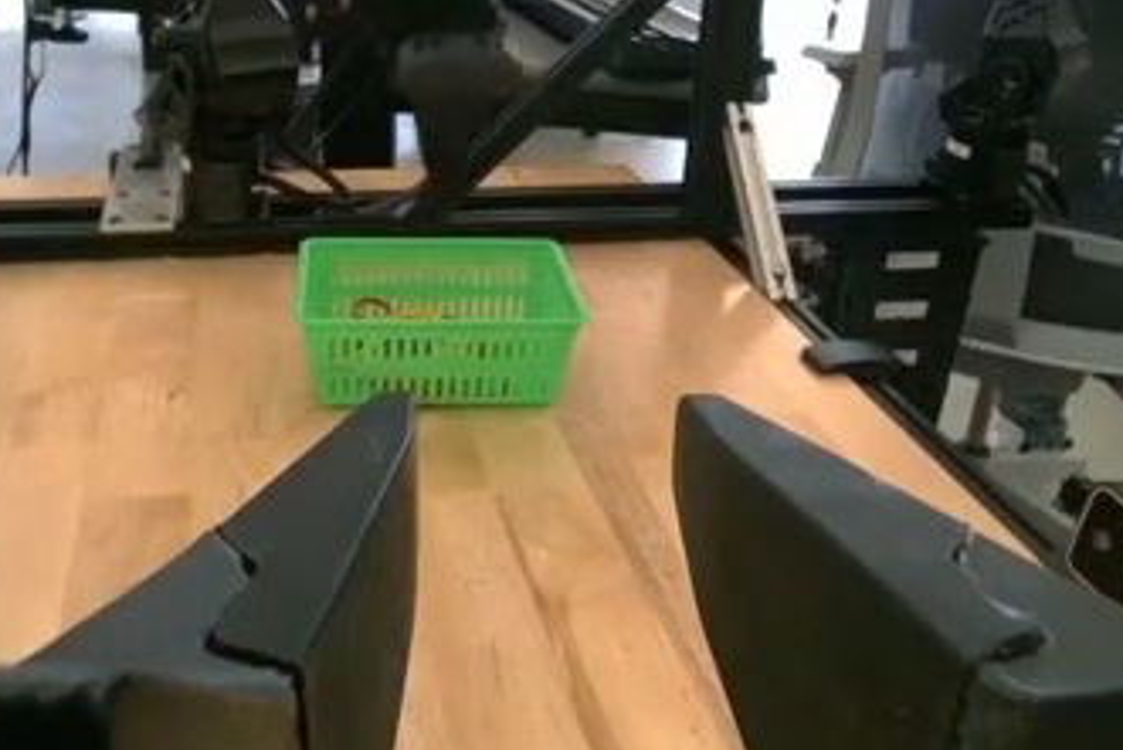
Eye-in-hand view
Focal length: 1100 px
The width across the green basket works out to 0.144 m.
